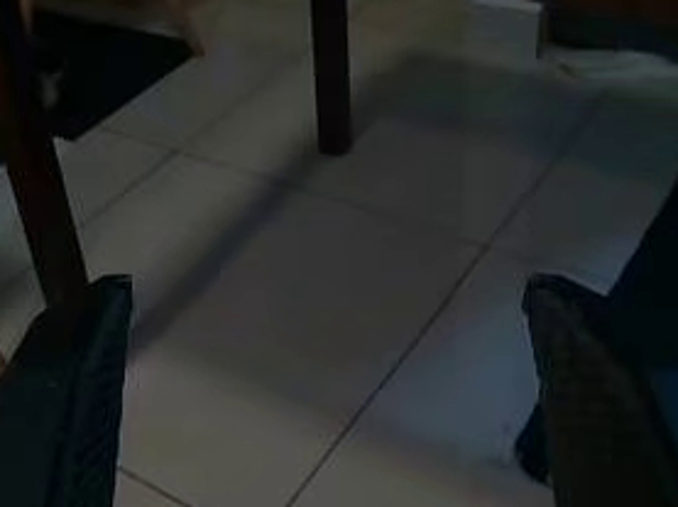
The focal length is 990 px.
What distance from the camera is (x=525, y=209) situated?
1339mm

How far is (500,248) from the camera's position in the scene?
4.215 feet

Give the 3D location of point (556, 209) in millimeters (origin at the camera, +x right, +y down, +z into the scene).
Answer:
(280, -60, 1333)

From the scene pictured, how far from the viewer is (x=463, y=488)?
3.314ft

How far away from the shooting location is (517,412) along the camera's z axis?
3.536ft

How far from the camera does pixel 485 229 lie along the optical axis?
4.307 ft

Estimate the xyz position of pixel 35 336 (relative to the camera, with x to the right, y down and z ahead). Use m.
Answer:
(-0.031, 0.008, 0.099)

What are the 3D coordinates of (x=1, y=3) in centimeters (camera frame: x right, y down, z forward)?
(-30.0, -22.3, 84.5)

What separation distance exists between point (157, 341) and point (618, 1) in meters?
0.771

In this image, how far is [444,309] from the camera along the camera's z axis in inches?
47.45

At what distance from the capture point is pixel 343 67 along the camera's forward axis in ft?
4.558

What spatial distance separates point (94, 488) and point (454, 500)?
0.947m

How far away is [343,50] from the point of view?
137.6cm

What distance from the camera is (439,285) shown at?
4.053 ft
